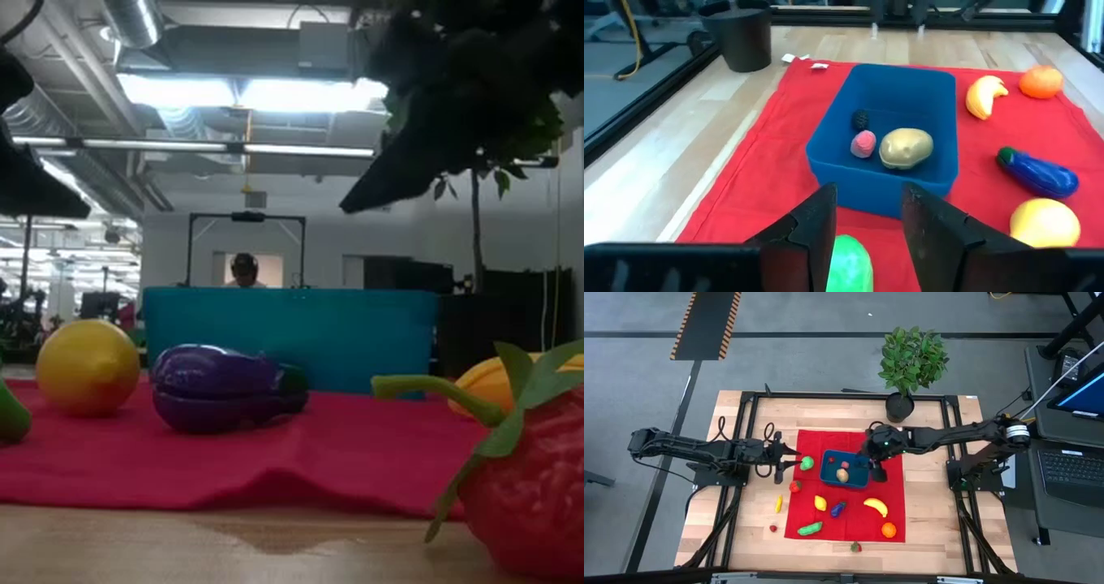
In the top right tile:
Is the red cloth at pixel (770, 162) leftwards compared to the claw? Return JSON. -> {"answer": true}
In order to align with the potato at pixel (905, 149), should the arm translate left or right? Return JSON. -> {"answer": "right"}
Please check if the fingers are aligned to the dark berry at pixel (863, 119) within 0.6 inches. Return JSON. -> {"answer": false}
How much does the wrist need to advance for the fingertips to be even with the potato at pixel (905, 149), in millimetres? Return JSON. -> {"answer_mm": 158}
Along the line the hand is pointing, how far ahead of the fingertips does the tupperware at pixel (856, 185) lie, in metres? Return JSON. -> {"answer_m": 0.101}
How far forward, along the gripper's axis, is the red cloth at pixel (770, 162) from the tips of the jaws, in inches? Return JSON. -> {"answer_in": 7.2}
